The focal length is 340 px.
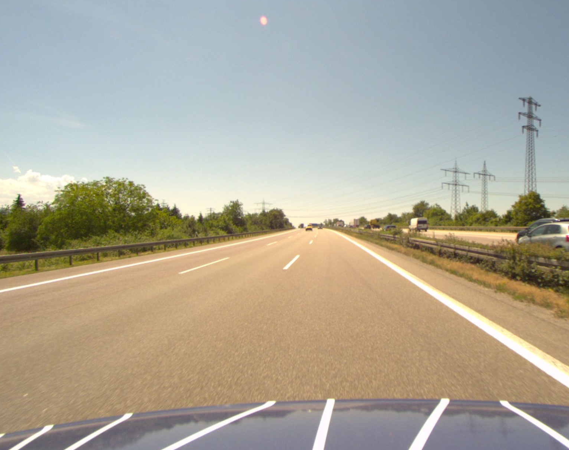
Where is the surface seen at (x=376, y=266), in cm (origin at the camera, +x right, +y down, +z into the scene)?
(358, 159, 1247)

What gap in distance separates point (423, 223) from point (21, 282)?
5287 cm

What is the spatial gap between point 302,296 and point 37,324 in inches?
204

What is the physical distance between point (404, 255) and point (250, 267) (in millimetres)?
7703

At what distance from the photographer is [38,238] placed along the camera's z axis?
59135mm

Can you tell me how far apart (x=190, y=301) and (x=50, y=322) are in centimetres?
255

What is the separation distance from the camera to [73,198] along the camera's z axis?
49.8m

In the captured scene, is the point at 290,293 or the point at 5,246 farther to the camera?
the point at 5,246

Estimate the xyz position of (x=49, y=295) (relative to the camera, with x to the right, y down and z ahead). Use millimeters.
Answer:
(-6362, 1963, 10399)

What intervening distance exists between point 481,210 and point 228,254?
182 feet

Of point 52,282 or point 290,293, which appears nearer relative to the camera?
point 290,293

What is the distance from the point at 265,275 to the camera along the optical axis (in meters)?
11.9

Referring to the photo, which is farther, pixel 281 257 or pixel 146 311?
pixel 281 257

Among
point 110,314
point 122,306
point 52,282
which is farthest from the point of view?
point 52,282

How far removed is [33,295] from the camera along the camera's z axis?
10570 mm

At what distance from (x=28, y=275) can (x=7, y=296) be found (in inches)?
250

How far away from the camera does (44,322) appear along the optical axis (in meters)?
7.26

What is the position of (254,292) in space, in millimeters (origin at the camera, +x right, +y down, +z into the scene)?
(-696, 1753, 8858)

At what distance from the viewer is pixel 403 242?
2056 centimetres

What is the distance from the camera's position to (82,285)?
1200 cm

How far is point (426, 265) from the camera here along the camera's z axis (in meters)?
12.1

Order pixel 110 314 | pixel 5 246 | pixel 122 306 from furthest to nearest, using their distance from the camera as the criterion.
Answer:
pixel 5 246 → pixel 122 306 → pixel 110 314

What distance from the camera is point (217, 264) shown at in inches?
643
